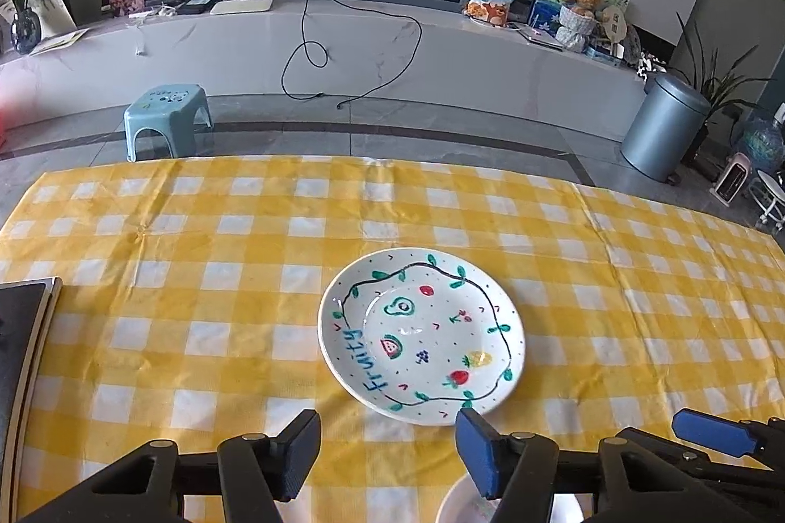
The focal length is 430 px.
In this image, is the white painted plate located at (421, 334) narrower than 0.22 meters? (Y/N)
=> Y.
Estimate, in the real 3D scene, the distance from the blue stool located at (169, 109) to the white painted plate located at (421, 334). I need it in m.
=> 0.996 meters.
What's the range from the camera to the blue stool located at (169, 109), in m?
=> 0.888 meters.
